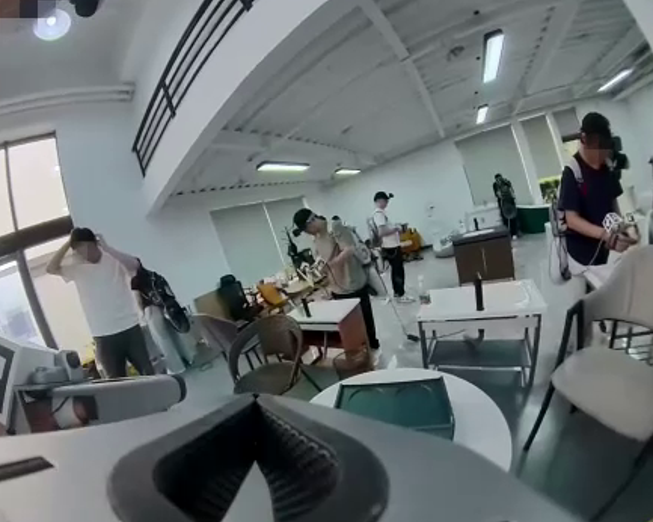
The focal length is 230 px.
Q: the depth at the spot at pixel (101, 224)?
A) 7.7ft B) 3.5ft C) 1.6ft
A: A) 7.7ft
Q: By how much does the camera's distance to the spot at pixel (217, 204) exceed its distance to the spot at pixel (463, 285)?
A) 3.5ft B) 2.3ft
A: A) 3.5ft
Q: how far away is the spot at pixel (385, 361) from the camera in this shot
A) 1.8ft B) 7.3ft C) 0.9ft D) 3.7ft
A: B) 7.3ft
